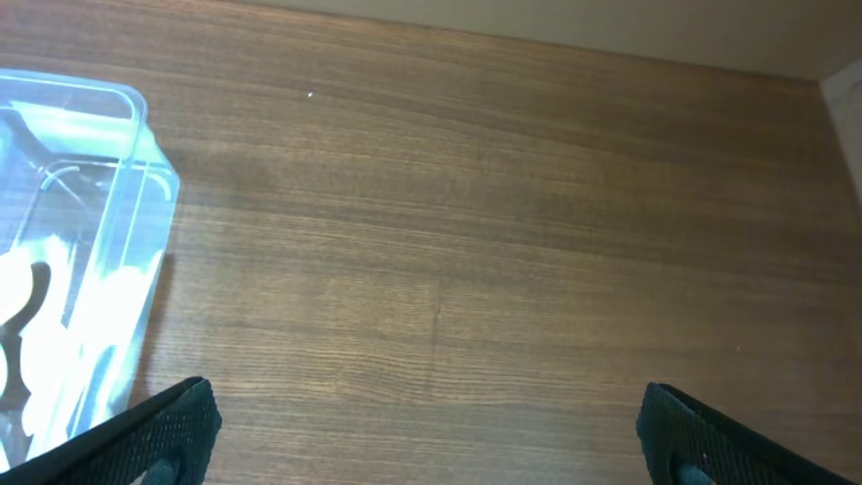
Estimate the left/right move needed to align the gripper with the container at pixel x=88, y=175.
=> 28.6 centimetres left
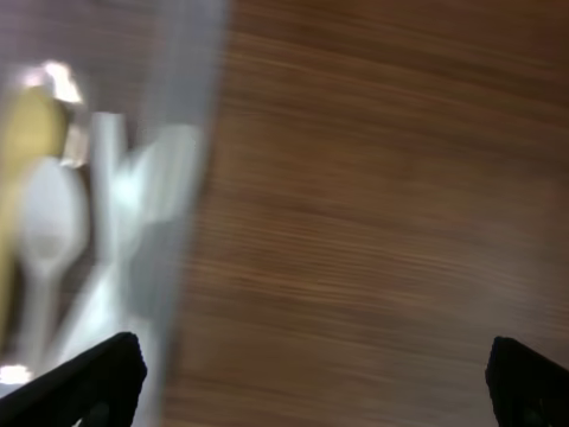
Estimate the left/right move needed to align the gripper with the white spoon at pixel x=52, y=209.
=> 14.8 centimetres left
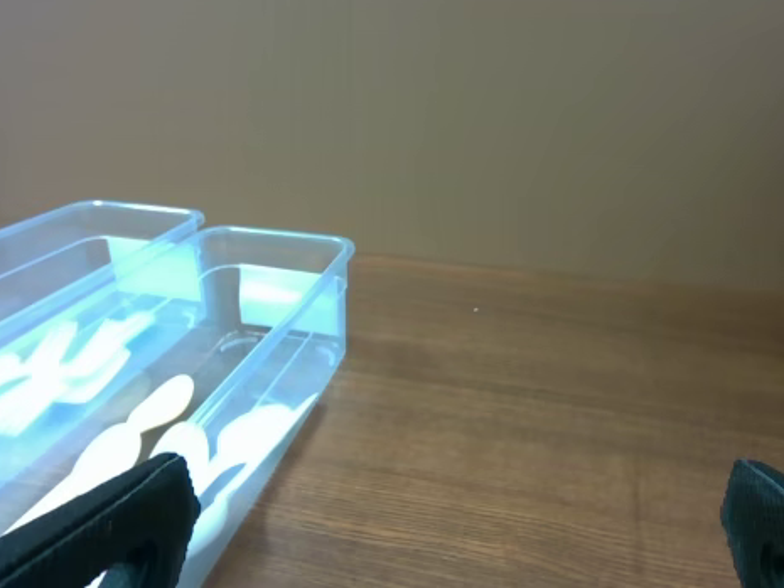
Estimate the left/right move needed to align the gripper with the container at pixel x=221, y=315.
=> 21.0 centimetres left
